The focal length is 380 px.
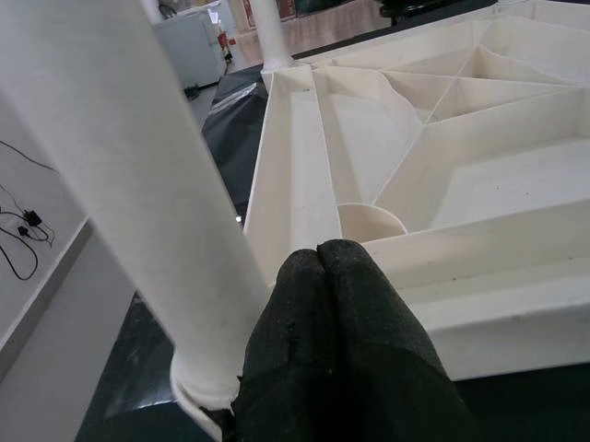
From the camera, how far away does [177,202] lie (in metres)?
0.08

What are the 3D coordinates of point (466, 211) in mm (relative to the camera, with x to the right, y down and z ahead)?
(81, -5, 179)

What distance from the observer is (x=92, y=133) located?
0.243ft

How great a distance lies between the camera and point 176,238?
8.4cm

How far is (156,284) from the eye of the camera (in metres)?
0.09

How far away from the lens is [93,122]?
7.3 cm

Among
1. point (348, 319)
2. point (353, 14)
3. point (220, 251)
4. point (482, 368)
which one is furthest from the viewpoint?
point (353, 14)

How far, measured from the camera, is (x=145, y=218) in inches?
3.20

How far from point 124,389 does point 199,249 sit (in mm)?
127

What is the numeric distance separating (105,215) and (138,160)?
0.01 metres

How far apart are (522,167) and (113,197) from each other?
0.20 metres

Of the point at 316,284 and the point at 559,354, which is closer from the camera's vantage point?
the point at 316,284

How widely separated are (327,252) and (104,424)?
0.14 metres

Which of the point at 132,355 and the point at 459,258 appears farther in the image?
the point at 132,355

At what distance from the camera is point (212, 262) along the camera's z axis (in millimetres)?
88

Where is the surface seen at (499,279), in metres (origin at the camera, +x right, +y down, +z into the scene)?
(0.070, 0.020, 0.130)

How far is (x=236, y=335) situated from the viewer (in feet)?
0.31

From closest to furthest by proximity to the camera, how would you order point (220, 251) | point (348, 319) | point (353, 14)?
point (348, 319) < point (220, 251) < point (353, 14)

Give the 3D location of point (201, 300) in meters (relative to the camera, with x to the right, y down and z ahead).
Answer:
(-0.023, 0.019, 0.090)

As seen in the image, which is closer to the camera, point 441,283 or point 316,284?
point 316,284

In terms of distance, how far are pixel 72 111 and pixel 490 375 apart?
135 millimetres

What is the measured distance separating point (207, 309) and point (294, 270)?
0.089 ft

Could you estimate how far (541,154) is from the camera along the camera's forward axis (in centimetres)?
20.3
